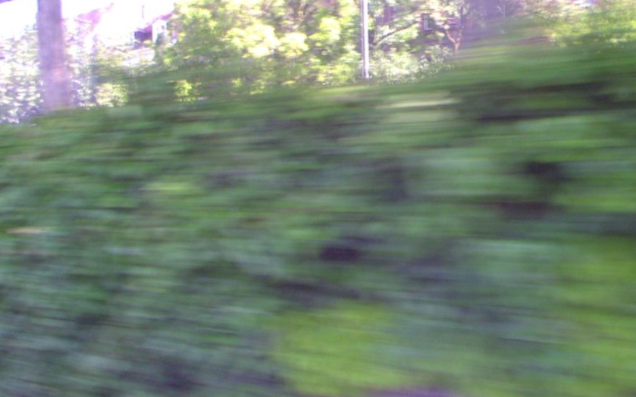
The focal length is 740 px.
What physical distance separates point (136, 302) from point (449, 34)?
6.62 feet

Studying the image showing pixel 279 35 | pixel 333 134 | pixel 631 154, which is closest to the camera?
pixel 631 154

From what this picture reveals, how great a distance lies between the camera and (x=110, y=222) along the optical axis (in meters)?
3.32

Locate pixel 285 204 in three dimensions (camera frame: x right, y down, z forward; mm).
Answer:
(-133, 24, 3099)

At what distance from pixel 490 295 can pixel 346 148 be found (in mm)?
982

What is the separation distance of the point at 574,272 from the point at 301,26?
1782mm

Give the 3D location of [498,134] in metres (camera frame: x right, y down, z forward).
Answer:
(0.65, -0.22, 2.67)

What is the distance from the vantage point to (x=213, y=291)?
10.5 ft

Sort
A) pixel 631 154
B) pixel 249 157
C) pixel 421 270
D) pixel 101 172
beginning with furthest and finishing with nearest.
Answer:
pixel 101 172, pixel 249 157, pixel 421 270, pixel 631 154

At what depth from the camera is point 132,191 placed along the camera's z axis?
354 centimetres

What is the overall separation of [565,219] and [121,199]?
1972 mm

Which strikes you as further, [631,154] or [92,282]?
[92,282]

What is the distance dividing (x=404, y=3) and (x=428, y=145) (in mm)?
1123

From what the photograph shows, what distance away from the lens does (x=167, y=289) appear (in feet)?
9.87

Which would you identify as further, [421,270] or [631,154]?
[421,270]

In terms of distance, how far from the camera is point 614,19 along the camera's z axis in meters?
2.49

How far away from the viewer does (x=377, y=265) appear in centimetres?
310

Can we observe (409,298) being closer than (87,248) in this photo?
Yes

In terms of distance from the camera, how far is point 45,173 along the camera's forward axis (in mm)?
3851

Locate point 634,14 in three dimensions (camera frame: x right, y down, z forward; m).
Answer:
(1.06, -0.59, 2.45)

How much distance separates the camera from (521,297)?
252 cm

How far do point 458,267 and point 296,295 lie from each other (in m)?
0.91

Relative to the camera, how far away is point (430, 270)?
8.90 ft
